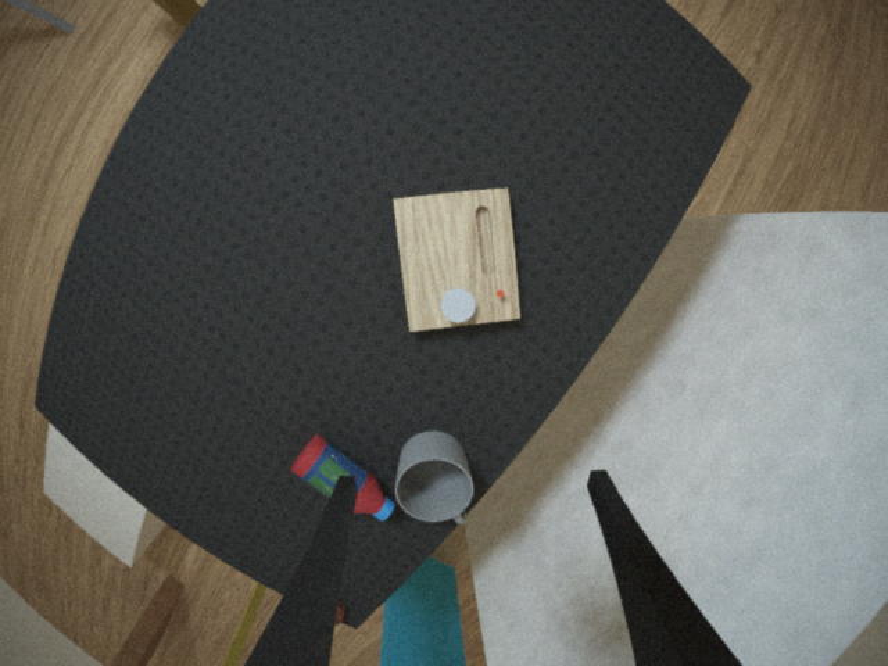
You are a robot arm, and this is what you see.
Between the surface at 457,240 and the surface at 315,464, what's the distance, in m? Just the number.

0.298

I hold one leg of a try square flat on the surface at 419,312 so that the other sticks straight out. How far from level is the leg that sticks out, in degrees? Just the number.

90

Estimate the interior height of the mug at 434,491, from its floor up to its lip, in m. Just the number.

0.069

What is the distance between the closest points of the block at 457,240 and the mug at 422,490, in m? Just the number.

0.130

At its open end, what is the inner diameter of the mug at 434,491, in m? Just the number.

0.083

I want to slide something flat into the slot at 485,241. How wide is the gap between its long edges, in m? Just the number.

0.015

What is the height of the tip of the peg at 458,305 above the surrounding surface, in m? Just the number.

0.013

